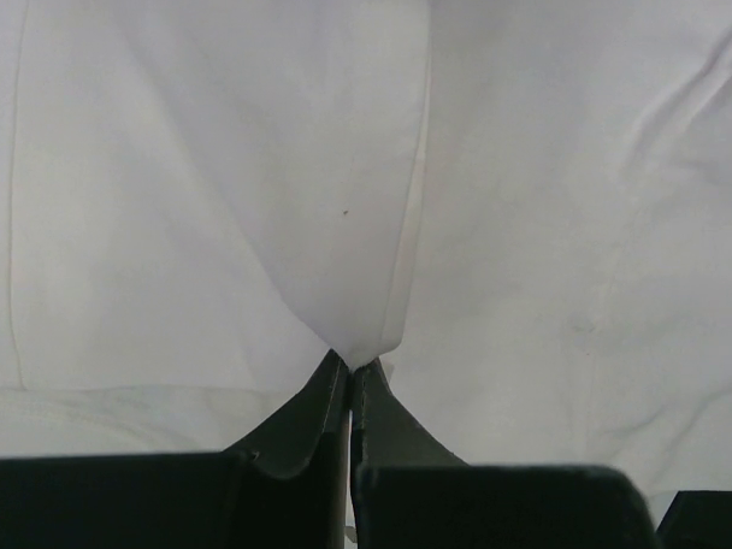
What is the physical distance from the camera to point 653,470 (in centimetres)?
23.7

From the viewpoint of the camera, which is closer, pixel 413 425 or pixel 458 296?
pixel 413 425

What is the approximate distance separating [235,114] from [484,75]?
0.107m

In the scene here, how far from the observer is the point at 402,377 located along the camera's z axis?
22.5 cm

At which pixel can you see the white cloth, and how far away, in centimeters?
(348, 230), 21.5 centimeters

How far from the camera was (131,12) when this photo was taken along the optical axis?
191mm

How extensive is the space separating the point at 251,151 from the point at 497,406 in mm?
167

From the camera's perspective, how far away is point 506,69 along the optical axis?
0.198m

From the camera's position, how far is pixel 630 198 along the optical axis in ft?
0.684

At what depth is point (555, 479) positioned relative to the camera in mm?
32

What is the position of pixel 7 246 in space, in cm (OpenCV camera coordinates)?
(-15.8, -1.2, 21.0)

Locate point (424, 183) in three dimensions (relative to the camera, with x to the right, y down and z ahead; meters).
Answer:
(0.026, -0.040, 0.207)

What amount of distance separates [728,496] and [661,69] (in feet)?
0.719

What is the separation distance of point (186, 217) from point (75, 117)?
60 mm

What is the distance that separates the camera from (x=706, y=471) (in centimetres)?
23.5

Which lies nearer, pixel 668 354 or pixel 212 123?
pixel 212 123

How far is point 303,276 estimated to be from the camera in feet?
0.710

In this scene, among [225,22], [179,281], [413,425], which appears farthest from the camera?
[179,281]
